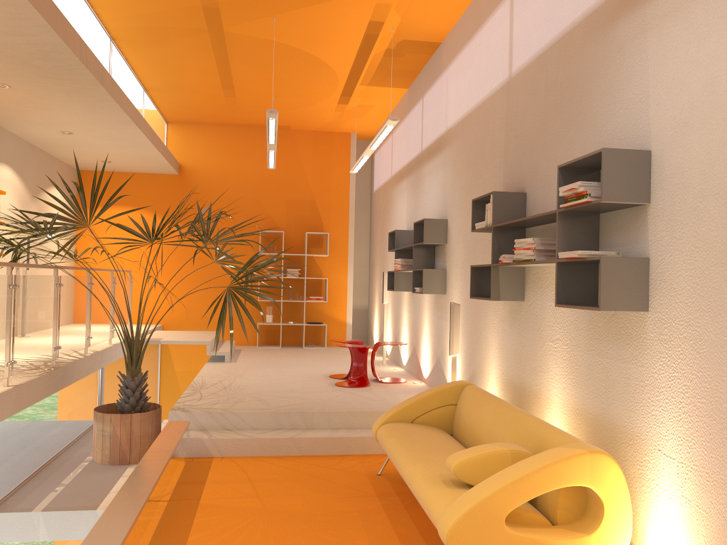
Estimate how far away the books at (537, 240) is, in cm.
396.3
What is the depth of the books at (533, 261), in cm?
395.7
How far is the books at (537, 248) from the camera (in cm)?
395.8
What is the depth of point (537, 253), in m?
3.96
